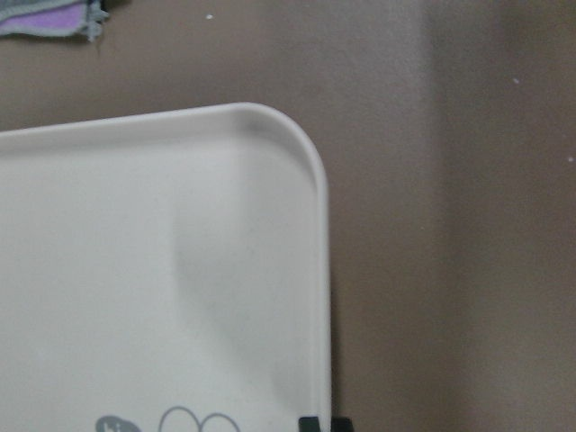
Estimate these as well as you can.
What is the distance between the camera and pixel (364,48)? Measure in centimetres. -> The camera is 23.9cm from pixel (364,48).
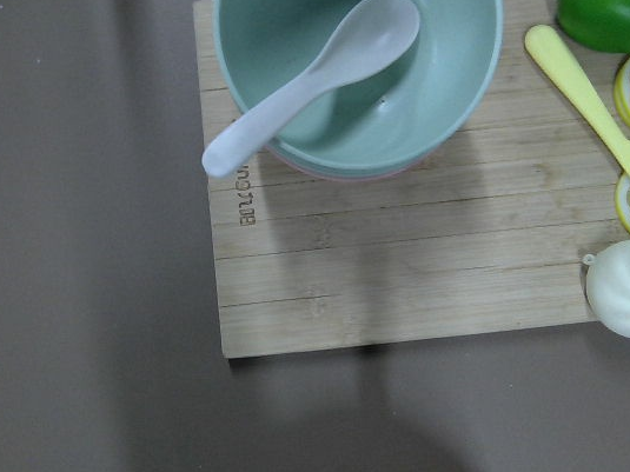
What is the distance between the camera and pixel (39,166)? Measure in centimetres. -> The camera is 37.6cm from pixel (39,166).
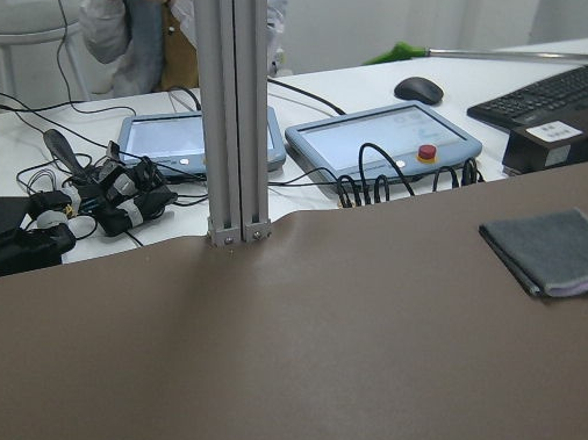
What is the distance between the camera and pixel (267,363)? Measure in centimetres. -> The camera is 47.9cm from pixel (267,363).
